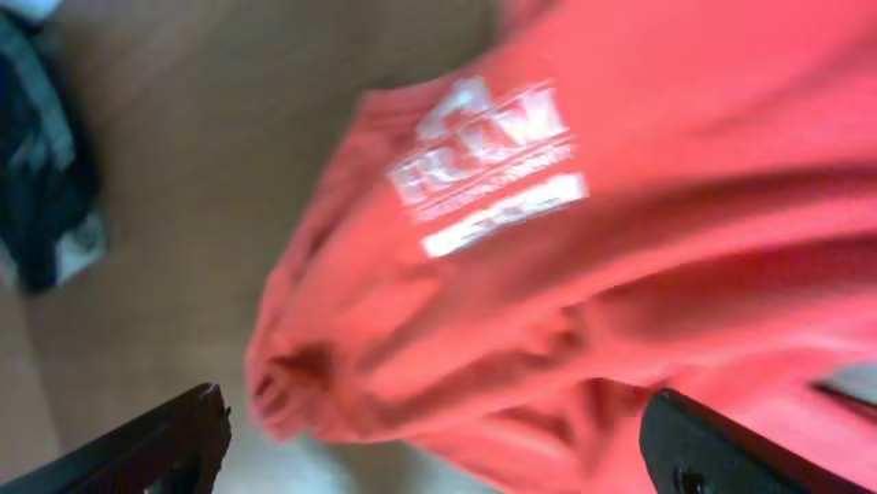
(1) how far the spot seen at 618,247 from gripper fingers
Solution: Close to 15.4 cm.
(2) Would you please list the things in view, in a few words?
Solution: Red printed cloth, dark item, brown surface, black gripper fingers
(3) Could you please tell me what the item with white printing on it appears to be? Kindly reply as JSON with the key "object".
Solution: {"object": "a piece of red fabric, possibly a garment"}
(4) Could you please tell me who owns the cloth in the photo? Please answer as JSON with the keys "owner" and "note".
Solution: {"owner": null, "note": "The photo does not show who owns the cloth, so I can't tell."}
